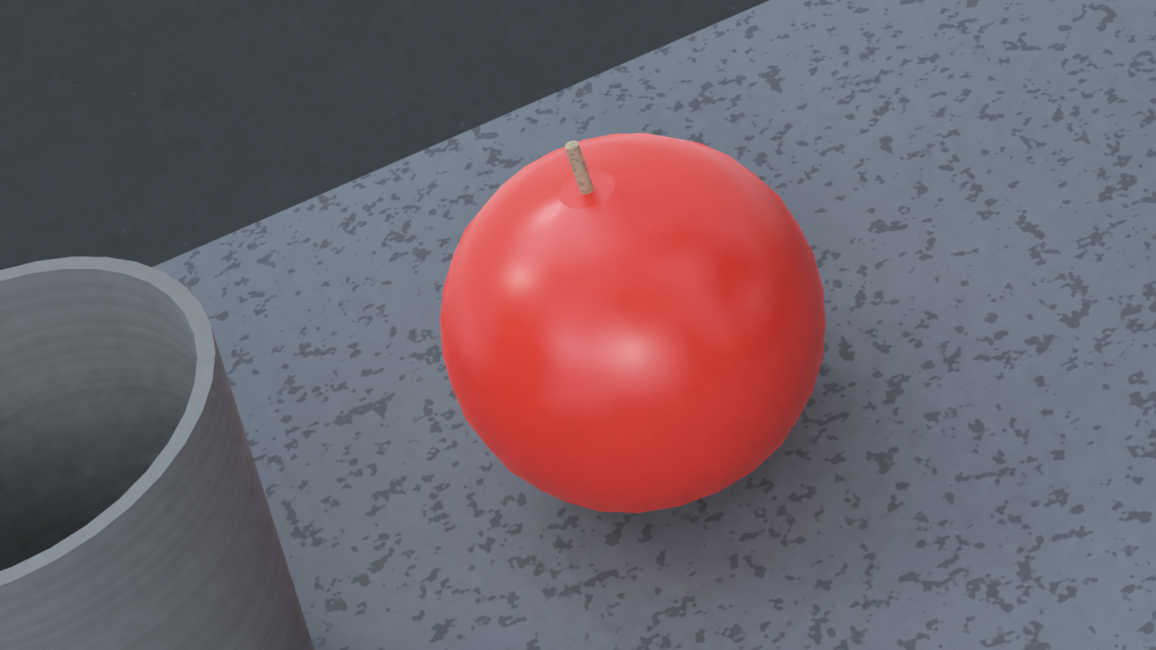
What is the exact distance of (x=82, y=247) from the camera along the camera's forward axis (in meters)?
2.196

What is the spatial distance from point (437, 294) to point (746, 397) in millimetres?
118

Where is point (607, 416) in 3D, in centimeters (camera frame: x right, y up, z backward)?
(0.5, -1.6, -40.3)

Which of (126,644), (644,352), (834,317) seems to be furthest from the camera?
(834,317)

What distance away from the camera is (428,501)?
46.1 cm

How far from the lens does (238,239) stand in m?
0.540

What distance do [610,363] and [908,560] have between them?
0.217ft

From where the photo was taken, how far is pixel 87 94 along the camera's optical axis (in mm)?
2388

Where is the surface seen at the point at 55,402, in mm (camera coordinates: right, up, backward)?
(-91, -13, -412)

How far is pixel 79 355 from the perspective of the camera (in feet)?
1.332

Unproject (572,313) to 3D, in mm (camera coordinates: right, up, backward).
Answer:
(-1, 2, -401)

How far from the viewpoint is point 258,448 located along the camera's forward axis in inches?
19.12

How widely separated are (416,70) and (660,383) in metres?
1.886

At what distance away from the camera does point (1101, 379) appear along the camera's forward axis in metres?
0.437

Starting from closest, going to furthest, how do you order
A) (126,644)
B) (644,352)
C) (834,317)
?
(126,644) → (644,352) → (834,317)

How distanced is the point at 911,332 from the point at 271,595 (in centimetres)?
14.2

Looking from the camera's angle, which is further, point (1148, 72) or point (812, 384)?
point (1148, 72)

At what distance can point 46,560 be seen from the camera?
0.343 m

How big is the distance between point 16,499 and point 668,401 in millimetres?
117

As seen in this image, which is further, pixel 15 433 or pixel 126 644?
pixel 15 433

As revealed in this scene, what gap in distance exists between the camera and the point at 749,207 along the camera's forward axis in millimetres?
414

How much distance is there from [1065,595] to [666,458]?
0.236 ft
